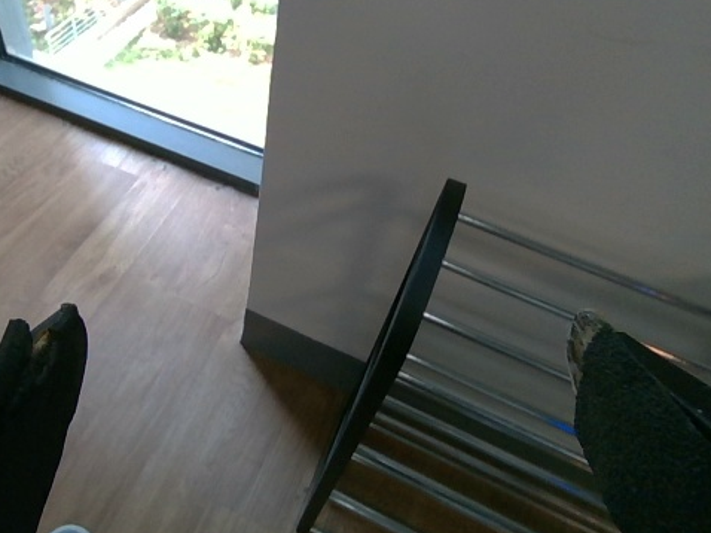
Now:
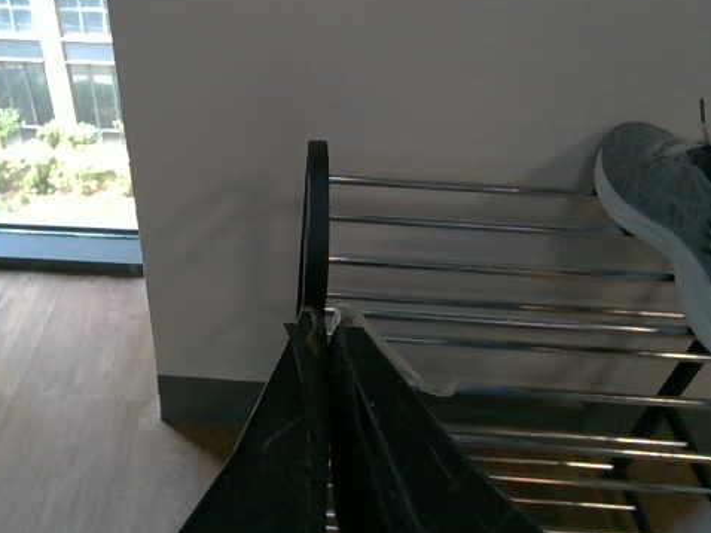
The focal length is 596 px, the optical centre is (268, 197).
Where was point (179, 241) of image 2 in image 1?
[294, 209]
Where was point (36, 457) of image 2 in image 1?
[128, 336]
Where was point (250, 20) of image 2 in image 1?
[423, 30]
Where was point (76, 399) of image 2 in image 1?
[174, 296]
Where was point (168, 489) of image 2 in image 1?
[228, 407]
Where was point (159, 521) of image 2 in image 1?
[212, 433]
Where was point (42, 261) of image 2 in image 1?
[180, 154]
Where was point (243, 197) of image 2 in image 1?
[366, 192]
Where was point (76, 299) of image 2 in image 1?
[200, 201]
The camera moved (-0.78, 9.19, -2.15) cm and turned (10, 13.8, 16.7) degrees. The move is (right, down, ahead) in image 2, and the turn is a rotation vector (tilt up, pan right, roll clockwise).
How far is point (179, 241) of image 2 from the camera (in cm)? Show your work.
Match in image 1: (294, 209)
Lens distortion: small
With the camera's turn undone = (294, 209) rotated by (-10, -13.8, -16.7) degrees = (168, 328)
Shift in y = 328 − 241 = 87 px
Pixels from centre = 328 − 197 = 131 px
Depth = (focal length × move down − pixels from centre × move ahead) / shift = (596 × 9.19 − 131 × (-2.15)) / 87 = (5477.24 − (-281.65)) / 87 = 5758.89 / 87 = 66.2 cm
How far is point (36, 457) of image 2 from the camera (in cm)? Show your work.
Match in image 1: (128, 336)
Lens distortion: small
With the camera's turn undone = (128, 336) rotated by (-10, -13.8, -16.7) degrees = (22, 532)
Shift in y = 532 − 457 = 75 px
Pixels from centre = 532 − 197 = 335 px
Depth = (focal length × move down − pixels from centre × move ahead) / shift = (596 × 9.19 − 335 × (-2.15)) / 75 = (5477.24 − (-720.25)) / 75 = 6197.49 / 75 = 82.6 cm
